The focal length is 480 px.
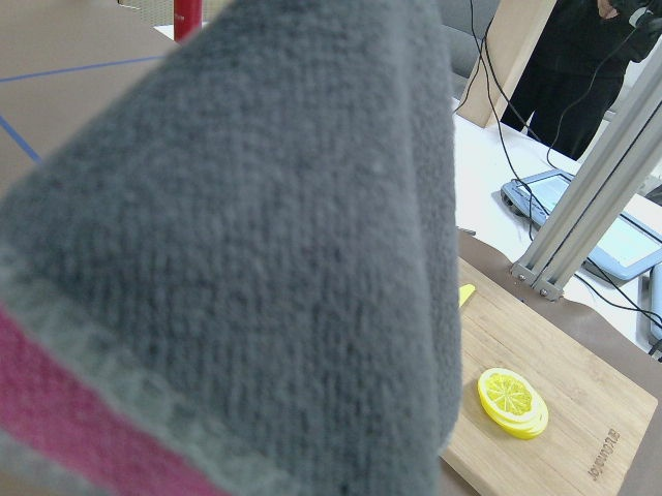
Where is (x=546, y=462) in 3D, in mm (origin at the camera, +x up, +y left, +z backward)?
(-197, -195, -434)

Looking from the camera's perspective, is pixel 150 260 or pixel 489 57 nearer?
pixel 150 260

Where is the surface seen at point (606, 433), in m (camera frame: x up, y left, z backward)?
(-0.185, -0.271, -0.471)

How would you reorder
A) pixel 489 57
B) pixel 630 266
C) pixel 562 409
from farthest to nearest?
pixel 489 57 → pixel 630 266 → pixel 562 409

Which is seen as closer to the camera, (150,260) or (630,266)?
(150,260)

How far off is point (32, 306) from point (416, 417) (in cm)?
7.3

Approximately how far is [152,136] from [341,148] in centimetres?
3.4

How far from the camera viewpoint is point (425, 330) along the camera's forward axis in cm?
8.8

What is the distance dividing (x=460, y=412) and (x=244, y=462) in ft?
1.34

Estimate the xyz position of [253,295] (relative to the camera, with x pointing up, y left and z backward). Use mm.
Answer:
(-9, 14, -85)

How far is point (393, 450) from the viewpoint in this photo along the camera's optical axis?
94 millimetres

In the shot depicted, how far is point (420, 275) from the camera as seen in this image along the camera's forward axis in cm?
8.4

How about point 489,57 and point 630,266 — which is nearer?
point 630,266

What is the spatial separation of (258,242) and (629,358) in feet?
2.06

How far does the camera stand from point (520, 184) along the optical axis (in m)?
1.01

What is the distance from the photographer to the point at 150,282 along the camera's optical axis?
79 mm

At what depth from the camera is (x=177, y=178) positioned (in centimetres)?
8.3

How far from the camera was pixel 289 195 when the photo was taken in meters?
0.09

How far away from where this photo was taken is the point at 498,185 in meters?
1.05

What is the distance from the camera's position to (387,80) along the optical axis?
0.311 feet

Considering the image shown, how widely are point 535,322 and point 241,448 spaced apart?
55.1 centimetres

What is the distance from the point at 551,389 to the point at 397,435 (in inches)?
18.56

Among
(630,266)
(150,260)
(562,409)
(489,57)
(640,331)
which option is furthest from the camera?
(489,57)
